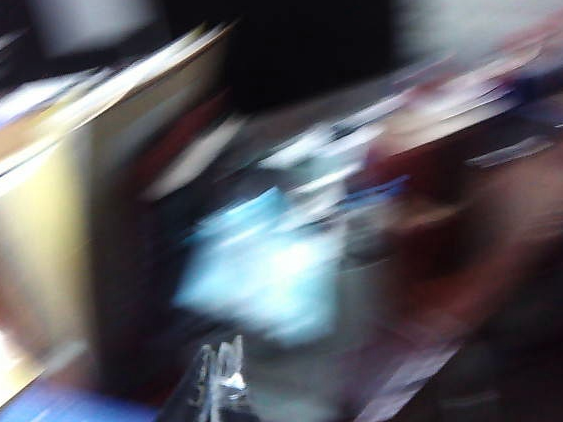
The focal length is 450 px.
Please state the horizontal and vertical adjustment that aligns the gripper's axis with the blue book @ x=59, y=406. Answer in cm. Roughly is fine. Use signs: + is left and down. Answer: +19, +34
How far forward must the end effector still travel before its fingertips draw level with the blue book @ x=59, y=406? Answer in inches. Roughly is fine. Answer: 8
